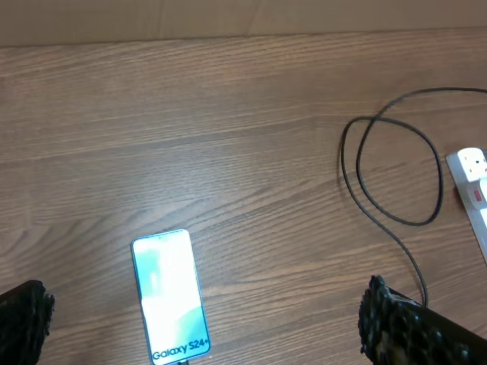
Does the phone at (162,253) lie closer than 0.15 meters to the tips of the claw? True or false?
false
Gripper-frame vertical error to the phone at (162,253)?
down 0.201 meters
